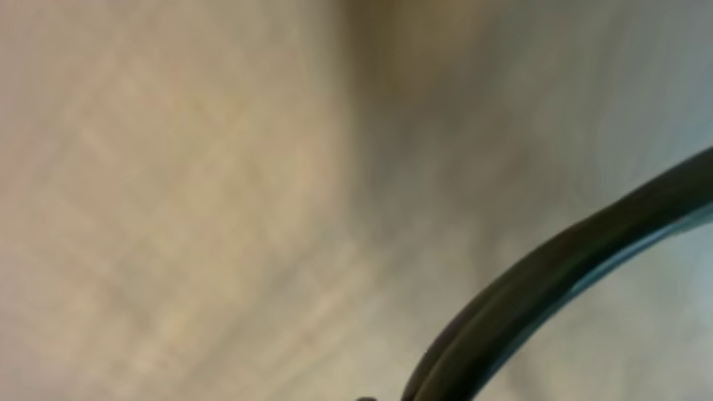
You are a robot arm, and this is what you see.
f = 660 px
### depth check: the surface at (268, 365) vs the surface at (391, 301), which is farther
Return JSON.
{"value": "surface at (268, 365)"}

### How far is it from the surface at (353, 1) over to the surface at (391, 301)? Give it in cm. Return JSON.
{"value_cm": 7.5}

### How far back from the lens is the surface at (270, 37)? Give it in cm. Return JSON.
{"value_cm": 12.4}

### Could you figure out which of the surface at (353, 1) and the surface at (127, 138) is farther away? Return JSON.
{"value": "surface at (127, 138)"}

### is the surface at (701, 79) more distant from the lens than the surface at (687, 266)
Return JSON.
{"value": false}

### How long would a straight line from the surface at (127, 138) to the surface at (268, 365) be? Give it in cm. Return JSON.
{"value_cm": 7.9}

### Estimate how far the surface at (701, 79) lies from the surface at (687, 266) in the physical scene. Give it in cm. Return JSON.
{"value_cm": 4.0}

